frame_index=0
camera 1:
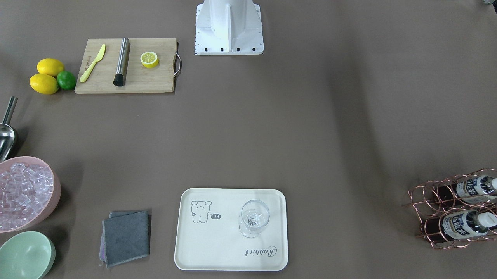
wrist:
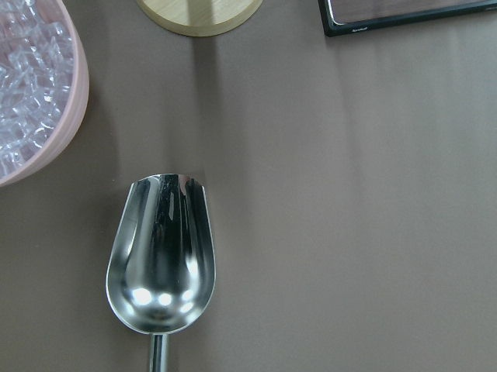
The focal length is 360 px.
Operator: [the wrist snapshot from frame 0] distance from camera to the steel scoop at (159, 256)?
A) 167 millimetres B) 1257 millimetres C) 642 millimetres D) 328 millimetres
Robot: D)
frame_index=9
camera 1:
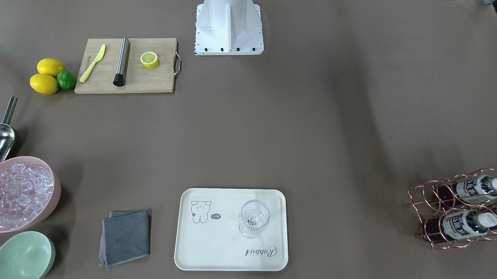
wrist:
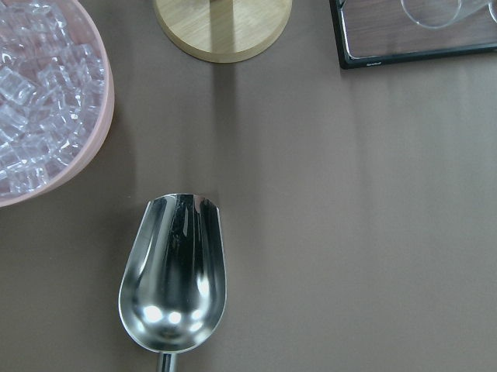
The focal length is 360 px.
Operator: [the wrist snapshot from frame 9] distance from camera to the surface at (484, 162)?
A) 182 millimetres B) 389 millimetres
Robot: B)
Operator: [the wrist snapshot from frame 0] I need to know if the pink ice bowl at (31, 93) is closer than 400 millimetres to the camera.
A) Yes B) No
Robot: A)
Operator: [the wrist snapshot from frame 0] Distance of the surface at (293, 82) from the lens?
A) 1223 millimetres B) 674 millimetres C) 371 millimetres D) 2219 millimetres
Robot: C)
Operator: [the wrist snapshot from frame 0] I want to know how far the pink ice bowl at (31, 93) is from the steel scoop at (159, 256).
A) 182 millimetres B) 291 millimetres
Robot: A)
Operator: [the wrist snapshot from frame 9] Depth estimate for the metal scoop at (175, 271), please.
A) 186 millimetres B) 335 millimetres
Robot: B)
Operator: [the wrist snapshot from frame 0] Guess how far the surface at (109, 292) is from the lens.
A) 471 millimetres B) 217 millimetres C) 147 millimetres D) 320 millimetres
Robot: D)
